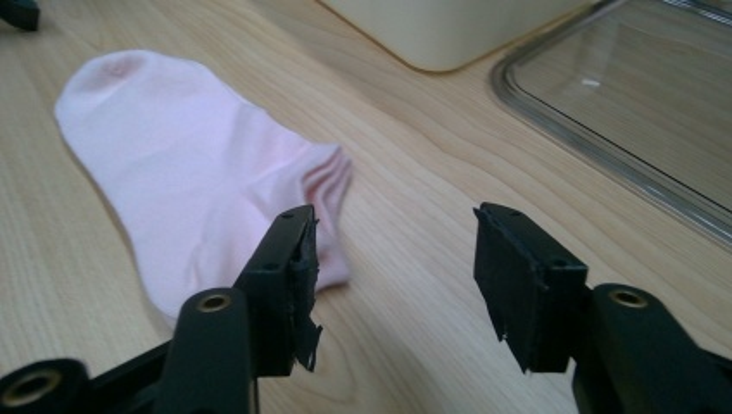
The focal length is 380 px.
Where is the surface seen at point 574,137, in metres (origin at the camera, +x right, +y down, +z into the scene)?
(0.111, -0.037, 0.200)

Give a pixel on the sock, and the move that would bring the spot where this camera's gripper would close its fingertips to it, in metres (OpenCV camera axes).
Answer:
(199, 181), offset (-0.086, -0.018, 0.061)

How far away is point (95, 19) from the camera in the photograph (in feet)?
0.857

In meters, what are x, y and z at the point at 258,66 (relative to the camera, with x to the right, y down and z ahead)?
(-0.067, -0.087, 0.233)

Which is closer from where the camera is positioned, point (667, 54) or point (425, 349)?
point (425, 349)

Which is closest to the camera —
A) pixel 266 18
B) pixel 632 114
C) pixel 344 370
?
pixel 344 370

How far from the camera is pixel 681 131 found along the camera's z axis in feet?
0.668

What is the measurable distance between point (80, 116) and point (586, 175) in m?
0.262

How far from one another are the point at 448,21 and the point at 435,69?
3.1 centimetres

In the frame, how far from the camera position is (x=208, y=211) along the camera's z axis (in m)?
0.165

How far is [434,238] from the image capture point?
0.162 m

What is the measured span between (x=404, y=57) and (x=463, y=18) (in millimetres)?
44

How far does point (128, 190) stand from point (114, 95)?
67 mm

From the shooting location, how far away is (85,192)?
0.569 ft

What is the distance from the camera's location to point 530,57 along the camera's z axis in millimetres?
239

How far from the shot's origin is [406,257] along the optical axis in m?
0.157

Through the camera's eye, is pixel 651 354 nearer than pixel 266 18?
Yes

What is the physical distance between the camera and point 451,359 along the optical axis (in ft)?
0.437
